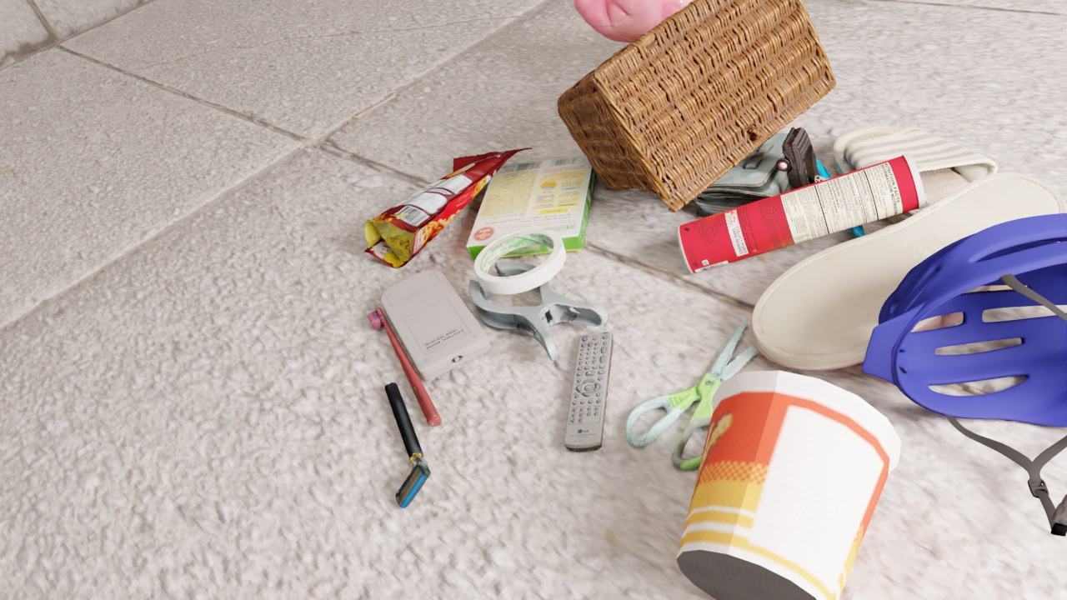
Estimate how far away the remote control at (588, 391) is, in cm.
67.2
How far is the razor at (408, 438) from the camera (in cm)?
67.6
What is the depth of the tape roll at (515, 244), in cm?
78.4
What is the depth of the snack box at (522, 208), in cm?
90.1
